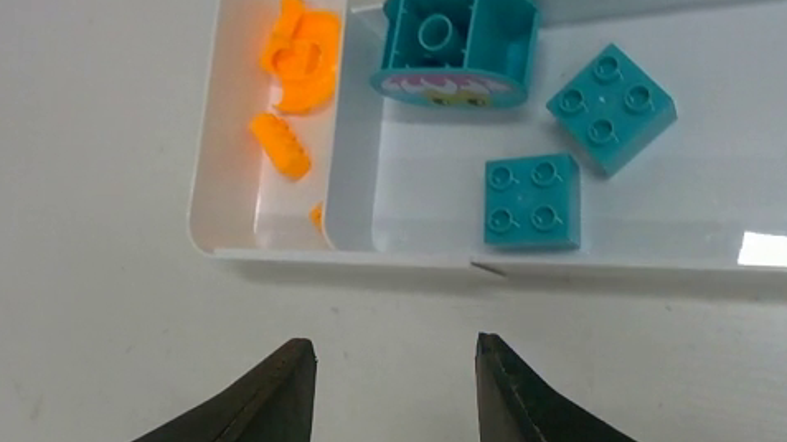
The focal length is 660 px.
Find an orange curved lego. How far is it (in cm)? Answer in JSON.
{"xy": [302, 51], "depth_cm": 30.5}
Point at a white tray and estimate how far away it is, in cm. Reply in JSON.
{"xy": [761, 23], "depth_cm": 22.4}
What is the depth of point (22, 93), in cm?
42.5
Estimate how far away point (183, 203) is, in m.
0.344
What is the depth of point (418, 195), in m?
0.276
